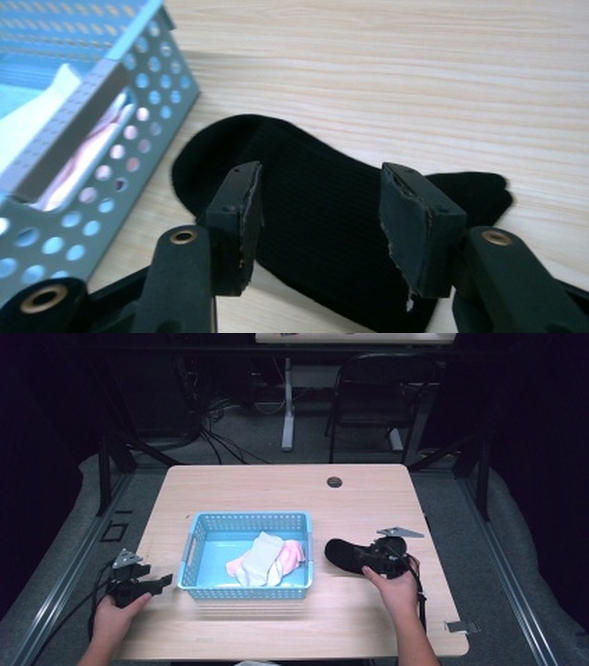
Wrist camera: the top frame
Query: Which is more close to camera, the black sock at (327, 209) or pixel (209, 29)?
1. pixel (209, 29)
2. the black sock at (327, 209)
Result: 2.
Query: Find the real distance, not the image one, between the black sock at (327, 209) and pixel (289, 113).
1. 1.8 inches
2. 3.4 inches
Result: 2.
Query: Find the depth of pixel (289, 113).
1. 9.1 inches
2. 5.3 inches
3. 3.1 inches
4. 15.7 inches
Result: 1.
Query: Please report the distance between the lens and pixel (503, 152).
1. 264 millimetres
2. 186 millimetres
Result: 2.
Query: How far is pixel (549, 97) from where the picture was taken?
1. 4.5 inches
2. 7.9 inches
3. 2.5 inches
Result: 2.
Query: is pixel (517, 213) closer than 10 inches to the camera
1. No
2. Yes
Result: 2.
